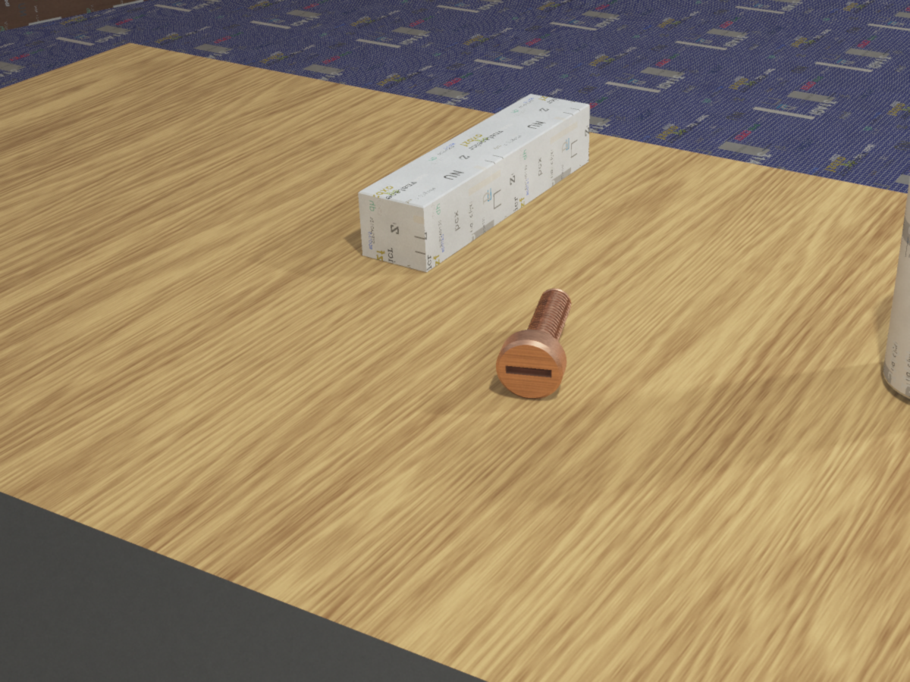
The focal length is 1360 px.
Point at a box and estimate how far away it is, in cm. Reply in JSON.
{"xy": [472, 182], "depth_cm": 74.5}
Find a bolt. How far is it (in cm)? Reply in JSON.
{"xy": [537, 350], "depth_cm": 59.7}
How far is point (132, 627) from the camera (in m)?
0.47
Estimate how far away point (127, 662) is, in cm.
45.1
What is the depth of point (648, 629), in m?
0.47
